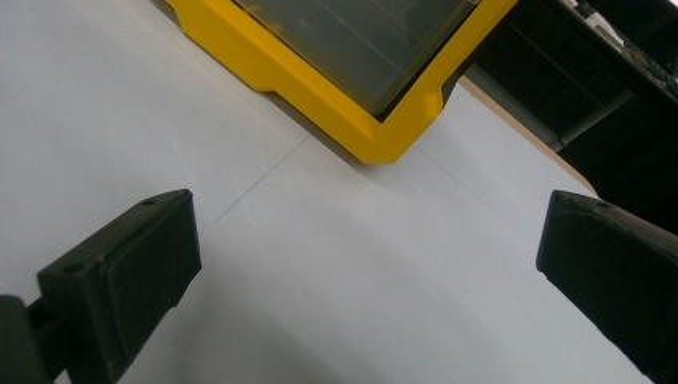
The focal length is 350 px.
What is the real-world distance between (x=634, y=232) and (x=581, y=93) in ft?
5.303

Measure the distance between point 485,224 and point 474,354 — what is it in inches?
3.48

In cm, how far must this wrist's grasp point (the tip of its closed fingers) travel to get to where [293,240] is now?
4.2

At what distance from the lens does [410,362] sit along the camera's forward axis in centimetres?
13.6

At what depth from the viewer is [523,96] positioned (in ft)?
4.890

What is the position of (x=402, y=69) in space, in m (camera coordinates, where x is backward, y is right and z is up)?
(-0.155, 0.028, 0.055)

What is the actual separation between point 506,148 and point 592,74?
1.368m

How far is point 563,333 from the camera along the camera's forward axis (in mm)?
196

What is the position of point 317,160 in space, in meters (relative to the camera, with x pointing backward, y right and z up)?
(-0.176, -0.011, 0.016)

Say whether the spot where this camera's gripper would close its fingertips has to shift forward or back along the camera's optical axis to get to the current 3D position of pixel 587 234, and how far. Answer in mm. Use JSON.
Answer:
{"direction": "back", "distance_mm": 36}

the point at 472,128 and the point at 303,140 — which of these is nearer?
the point at 303,140

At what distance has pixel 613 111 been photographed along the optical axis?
1304mm

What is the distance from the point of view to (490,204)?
0.773 ft

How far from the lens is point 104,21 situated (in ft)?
0.519

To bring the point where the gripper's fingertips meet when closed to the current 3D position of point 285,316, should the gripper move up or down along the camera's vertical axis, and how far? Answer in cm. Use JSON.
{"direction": "down", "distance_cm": 3.7}

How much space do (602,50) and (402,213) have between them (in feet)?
3.807

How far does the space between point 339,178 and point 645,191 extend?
1714mm

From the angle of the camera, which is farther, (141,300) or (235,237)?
(235,237)

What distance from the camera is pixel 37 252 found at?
9.7cm

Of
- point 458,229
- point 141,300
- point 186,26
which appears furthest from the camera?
point 458,229

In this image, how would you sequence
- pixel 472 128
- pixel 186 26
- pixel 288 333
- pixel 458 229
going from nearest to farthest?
pixel 288 333
pixel 186 26
pixel 458 229
pixel 472 128

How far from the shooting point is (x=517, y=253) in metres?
0.218

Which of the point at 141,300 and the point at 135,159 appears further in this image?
the point at 135,159

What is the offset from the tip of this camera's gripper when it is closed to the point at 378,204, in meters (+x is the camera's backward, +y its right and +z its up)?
(-0.068, 0.012, 0.000)

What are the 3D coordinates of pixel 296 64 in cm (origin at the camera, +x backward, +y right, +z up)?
(-16.9, -2.0, 6.2)

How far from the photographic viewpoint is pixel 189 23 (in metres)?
0.174

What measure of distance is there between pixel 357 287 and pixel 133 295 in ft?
0.314
